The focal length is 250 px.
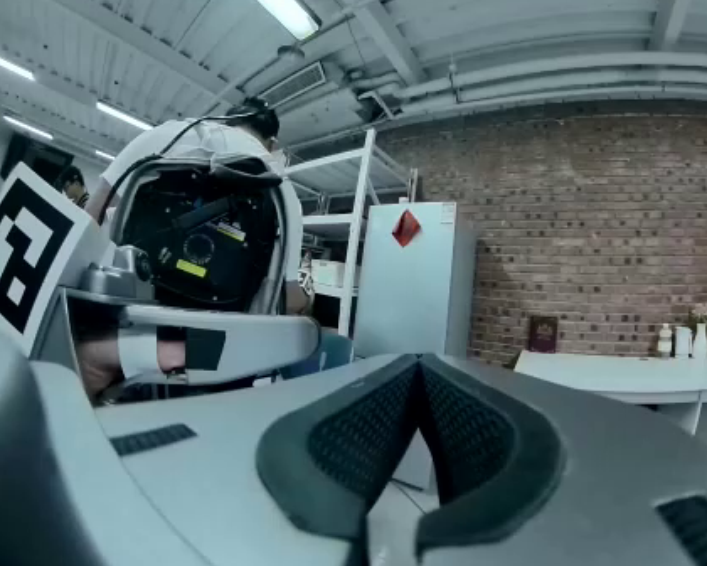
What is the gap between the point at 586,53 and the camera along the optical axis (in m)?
0.858

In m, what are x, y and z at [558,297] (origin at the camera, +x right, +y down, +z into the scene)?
(1.227, 0.144, 1.249)

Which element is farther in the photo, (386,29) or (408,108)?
(408,108)

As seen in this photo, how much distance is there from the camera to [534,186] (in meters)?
1.333

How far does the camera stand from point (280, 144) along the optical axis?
2969mm

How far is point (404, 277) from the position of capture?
4.152ft

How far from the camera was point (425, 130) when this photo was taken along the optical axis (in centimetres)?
191.0

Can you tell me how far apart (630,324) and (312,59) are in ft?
10.557

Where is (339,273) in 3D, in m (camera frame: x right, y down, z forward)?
(-0.085, -0.053, 1.524)

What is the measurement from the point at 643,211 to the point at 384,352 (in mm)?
1799

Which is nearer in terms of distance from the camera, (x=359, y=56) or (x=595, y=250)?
(x=595, y=250)

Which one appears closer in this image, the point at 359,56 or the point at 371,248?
the point at 371,248

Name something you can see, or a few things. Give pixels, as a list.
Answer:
- desk (645, 378)

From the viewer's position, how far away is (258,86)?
2.337 m

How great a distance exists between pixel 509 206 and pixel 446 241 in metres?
0.760

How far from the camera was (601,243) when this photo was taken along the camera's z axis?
106.3 centimetres

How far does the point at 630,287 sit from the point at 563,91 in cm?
140.3

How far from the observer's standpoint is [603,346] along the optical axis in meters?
1.063
